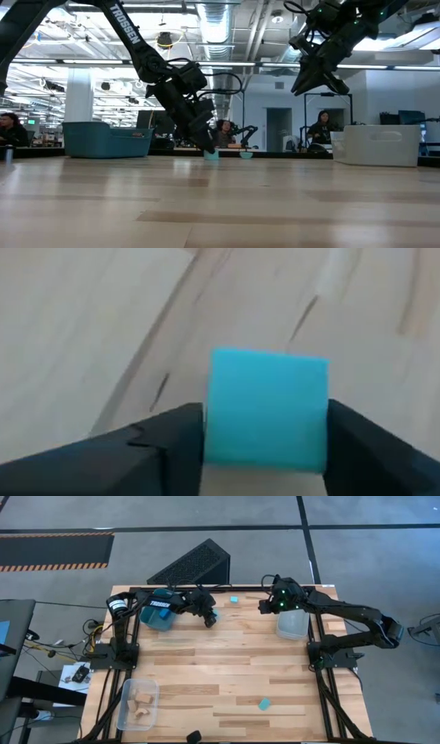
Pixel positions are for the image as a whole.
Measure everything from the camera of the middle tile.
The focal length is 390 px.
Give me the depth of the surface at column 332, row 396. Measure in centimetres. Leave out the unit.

12.9

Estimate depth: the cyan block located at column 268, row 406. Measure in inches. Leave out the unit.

3.9

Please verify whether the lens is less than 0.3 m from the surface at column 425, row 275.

yes

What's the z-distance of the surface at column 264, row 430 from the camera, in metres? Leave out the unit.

0.097

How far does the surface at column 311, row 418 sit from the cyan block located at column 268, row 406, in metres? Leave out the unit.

0.011

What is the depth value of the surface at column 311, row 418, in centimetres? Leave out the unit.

9.8

